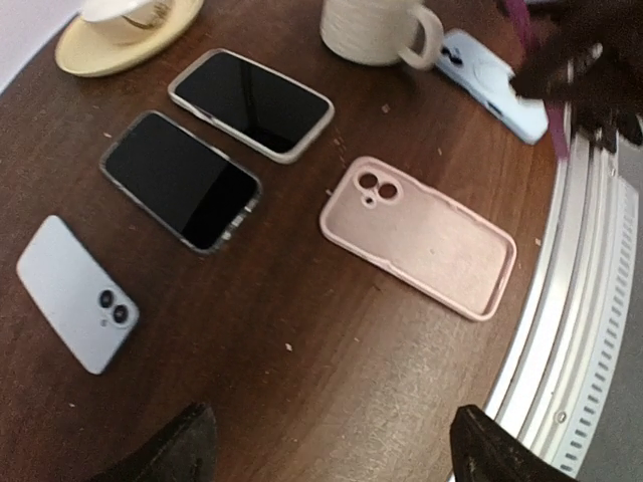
- Between saying the pale blue phone is on the photo's right and saying it is on the photo's left, which is the mistake, the first or the second?
- the second
- I want a half-size crop that includes the pale blue phone. Which half do I discard, right or left?
- left
